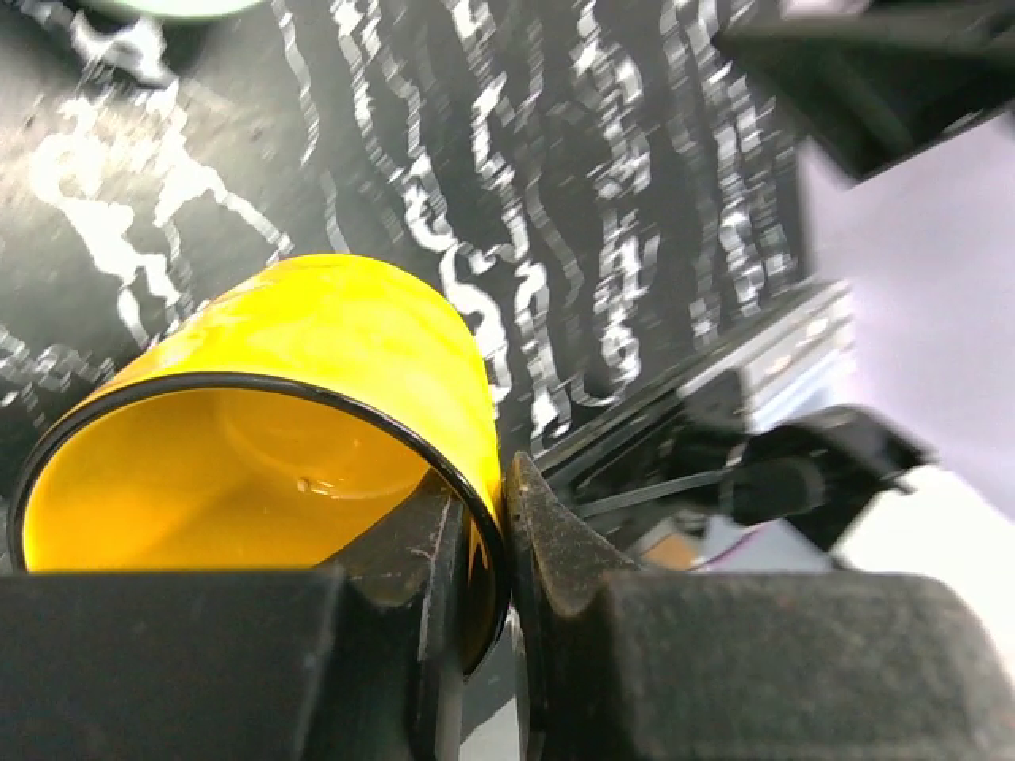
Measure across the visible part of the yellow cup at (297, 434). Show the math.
Physical size ≈ 7.3 cm
Edge pixels: (96, 392), (500, 478)
Size in pixels = √((500 − 96)² + (478 − 392)²) = 413 px
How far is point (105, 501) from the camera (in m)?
0.13
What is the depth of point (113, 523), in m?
0.13
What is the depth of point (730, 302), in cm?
48.5
